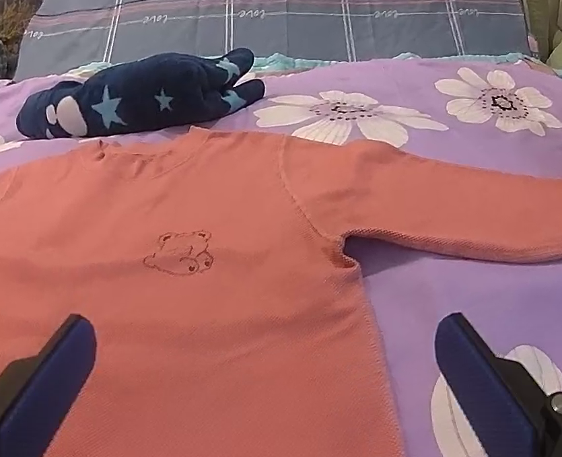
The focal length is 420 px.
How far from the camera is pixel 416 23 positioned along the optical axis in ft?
3.226

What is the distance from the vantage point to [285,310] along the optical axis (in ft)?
0.819

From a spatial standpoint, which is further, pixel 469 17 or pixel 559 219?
pixel 469 17

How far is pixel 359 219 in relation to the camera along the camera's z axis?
0.307 metres

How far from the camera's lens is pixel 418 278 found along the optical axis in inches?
10.30

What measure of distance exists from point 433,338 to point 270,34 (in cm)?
92.4

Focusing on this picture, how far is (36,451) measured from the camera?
6.9cm

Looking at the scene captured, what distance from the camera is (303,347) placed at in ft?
0.750

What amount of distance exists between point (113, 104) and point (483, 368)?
0.509 m

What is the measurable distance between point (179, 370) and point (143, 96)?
0.355 metres

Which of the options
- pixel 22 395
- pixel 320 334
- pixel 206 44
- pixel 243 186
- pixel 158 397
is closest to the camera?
pixel 22 395

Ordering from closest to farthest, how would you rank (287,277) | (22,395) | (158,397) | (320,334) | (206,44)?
1. (22,395)
2. (158,397)
3. (320,334)
4. (287,277)
5. (206,44)

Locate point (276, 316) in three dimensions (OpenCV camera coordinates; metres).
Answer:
(-0.002, 0.053, 0.247)

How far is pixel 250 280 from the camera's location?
0.894 ft

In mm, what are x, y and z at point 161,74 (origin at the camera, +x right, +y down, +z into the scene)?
(-139, -179, 446)

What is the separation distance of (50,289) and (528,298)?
326 mm

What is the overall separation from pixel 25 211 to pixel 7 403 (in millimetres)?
334

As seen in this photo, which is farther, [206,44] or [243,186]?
[206,44]

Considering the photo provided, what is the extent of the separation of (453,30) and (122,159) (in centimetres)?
98.4

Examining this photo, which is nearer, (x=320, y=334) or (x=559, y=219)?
(x=320, y=334)

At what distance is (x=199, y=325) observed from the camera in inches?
9.57

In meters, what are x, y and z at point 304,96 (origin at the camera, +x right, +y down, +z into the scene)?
(0.036, -0.194, 0.588)

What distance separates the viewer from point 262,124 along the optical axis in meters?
0.458
